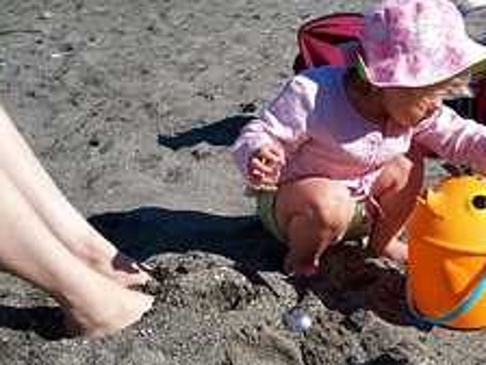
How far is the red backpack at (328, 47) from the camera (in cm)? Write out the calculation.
Opposite edges: (297, 38), (357, 38)
Physical span ≈ 28.7 cm
Span in pixels = 357 − 297 = 60 px
Focal length ≈ 910 px
Depth = focal length × physical span / span in pixels = 910 × 28.7 / 60 = 435.3 cm
